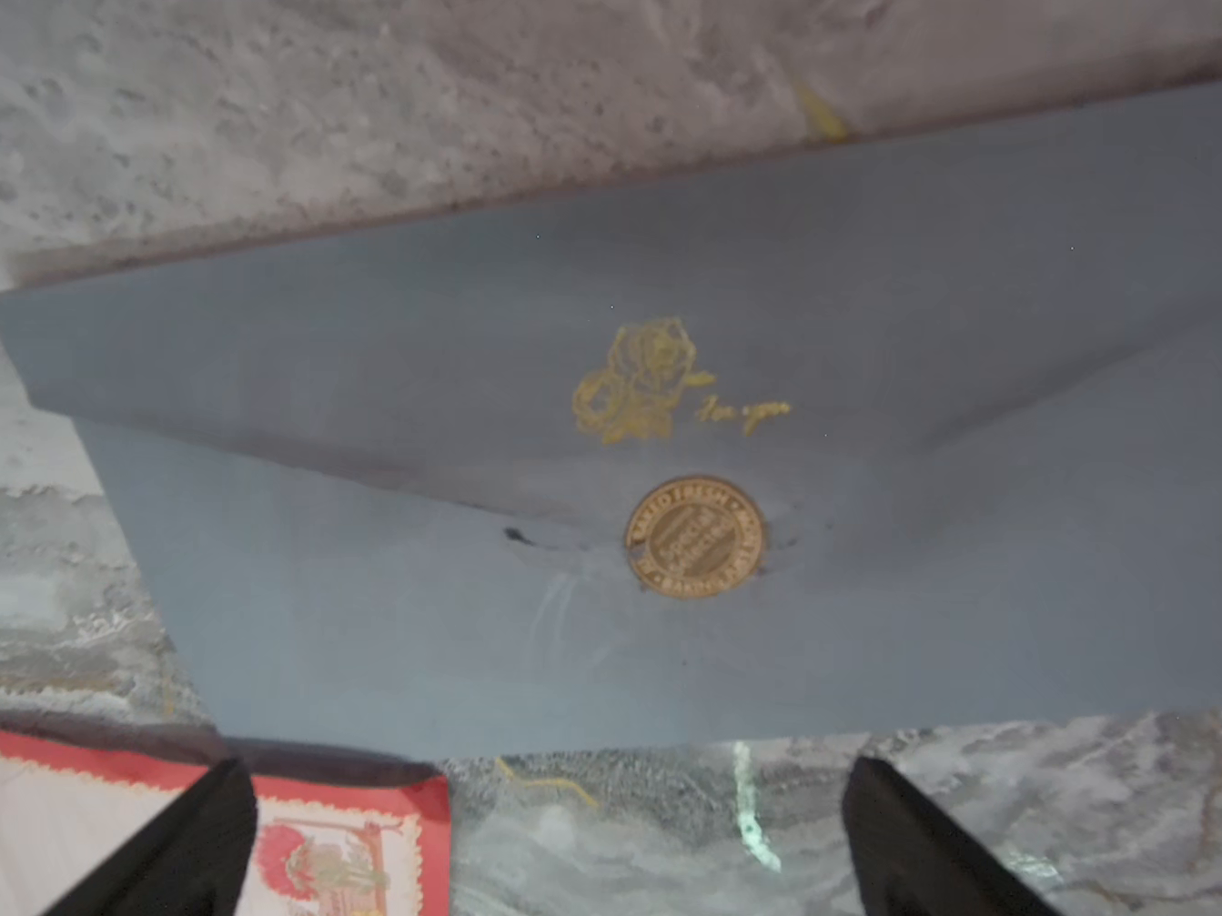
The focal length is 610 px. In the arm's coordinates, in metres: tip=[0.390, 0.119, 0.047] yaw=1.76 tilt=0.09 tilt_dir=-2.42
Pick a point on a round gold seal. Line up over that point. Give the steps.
Round gold seal: pixel (697, 532)
Going straight down, the gripper lands at: (554, 642)
Offset right in the picture ~ 0.026 m
Offset up in the picture ~ 0.026 m
Picture right, in the arm's axes = (cos(yaw), sin(yaw)) = (cos(1.76), sin(1.76)) = (-0.188, 0.982)
Picture up, in the arm's axes = (-sin(yaw), cos(yaw)) = (-0.982, -0.188)
Move = offset right * picture right + offset up * picture up = 0.026 * (-0.188, 0.982) + 0.026 * (-0.982, -0.188) = (-0.030, 0.021) m
Target = tip + move = (0.390, 0.119) + (-0.030, 0.021) = (0.360, 0.140) m
Length of the move = sqrt((-0.030)**2 + 0.021**2) = 0.037 m
Lined up to begin with (within 0.02 m)? 0.037 >= 0.02, so no
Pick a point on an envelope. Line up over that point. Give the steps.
Envelope: pixel (1012, 361)
Going straight down, the gripper lands at: (554, 642)
Offset right in the picture ~ 0.072 m
Offset up in the picture ~ 0.058 m
Picture right, in the arm's axes = (cos(yaw), sin(yaw)) = (cos(1.76), sin(1.76)) = (-0.188, 0.982)
Picture up, in the arm's axes = (-sin(yaw), cos(yaw)) = (-0.982, -0.188)
Move = offset right * picture right + offset up * picture up = 0.072 * (-0.188, 0.982) + 0.058 * (-0.982, -0.188) = (-0.070, 0.060) m
Target = tip + move = (0.390, 0.119) + (-0.070, 0.060) = (0.320, 0.179) m
Length of the move = sqrt((-0.070)**2 + 0.060**2) = 0.092 m
Lined up to begin with (within 0.02 m)? 0.092 >= 0.02, so no
